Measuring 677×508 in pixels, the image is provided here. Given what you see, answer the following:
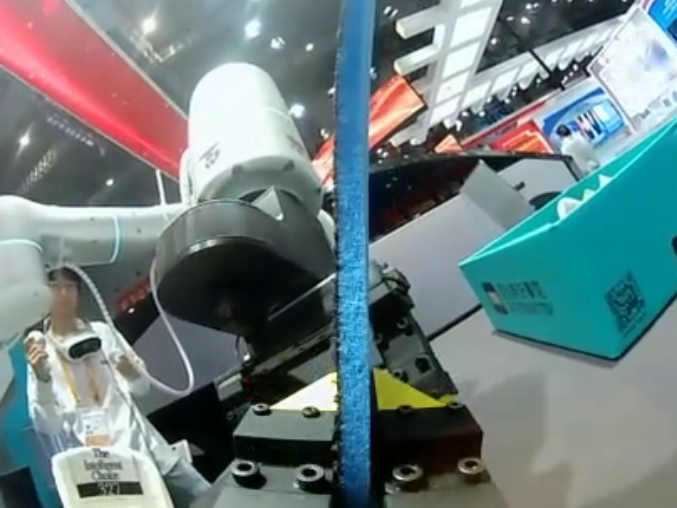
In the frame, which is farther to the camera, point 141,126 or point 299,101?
point 299,101

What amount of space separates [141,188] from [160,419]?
551.2cm

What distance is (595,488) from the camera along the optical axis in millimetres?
130

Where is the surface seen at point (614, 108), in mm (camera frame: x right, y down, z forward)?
(5599, -2963, 5185)

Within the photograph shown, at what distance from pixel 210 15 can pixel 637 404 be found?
251.04 inches

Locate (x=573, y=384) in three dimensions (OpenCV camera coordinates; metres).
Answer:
(0.212, 0.122, 0.256)

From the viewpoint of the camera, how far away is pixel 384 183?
2683mm

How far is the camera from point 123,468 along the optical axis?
0.418ft

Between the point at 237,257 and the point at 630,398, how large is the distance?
27.7cm

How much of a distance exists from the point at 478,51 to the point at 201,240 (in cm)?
834.6

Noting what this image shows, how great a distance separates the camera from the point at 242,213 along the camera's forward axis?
0.156 metres

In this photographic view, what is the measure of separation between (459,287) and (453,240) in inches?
13.93

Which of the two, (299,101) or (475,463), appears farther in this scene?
(299,101)

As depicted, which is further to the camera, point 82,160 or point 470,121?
point 470,121

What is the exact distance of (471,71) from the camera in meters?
6.749

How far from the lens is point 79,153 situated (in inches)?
197.92

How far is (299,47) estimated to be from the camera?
226.51 inches

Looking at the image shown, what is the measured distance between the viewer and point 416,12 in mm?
5677

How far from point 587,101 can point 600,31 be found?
250.8 centimetres

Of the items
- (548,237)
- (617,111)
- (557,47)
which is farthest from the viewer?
(557,47)

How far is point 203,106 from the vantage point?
0.918ft

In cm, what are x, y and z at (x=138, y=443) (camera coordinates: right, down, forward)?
(-71.0, 66.5, 97.4)

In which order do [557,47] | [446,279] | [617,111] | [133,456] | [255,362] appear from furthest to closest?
[557,47], [617,111], [446,279], [255,362], [133,456]
